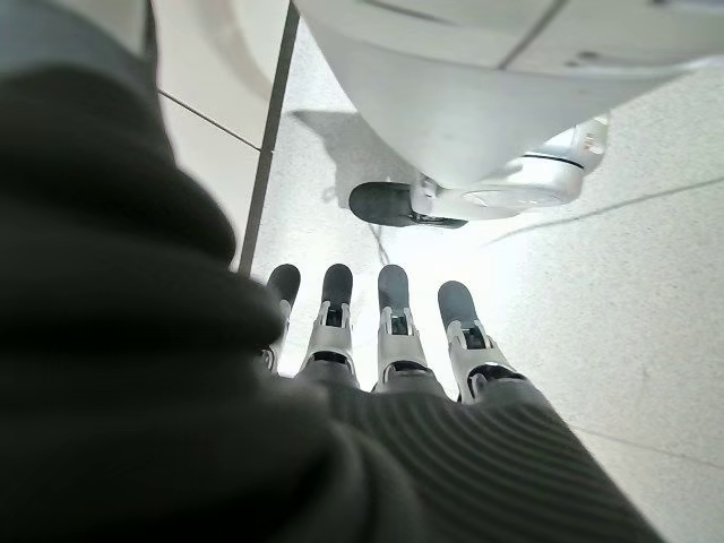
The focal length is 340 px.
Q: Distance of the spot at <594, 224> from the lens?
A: 484 mm
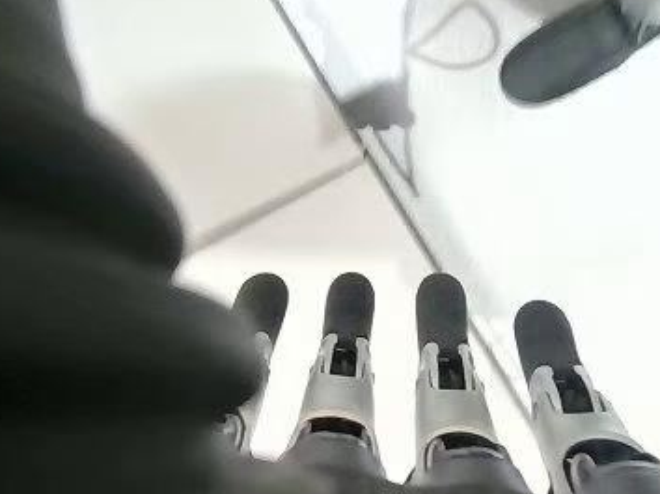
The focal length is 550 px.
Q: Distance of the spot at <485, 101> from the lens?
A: 544 mm
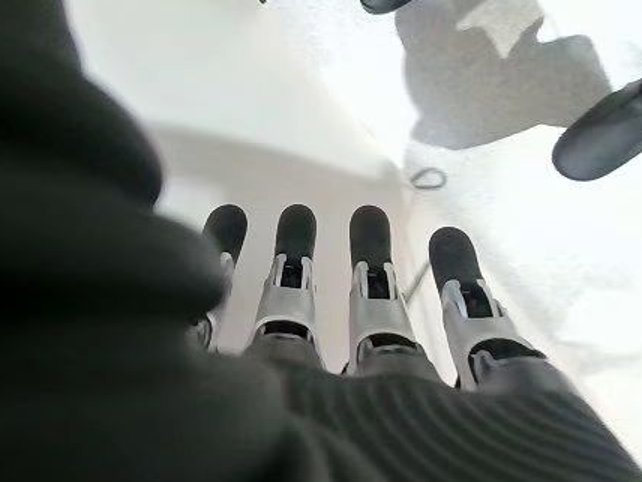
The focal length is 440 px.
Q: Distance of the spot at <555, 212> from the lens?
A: 541 mm
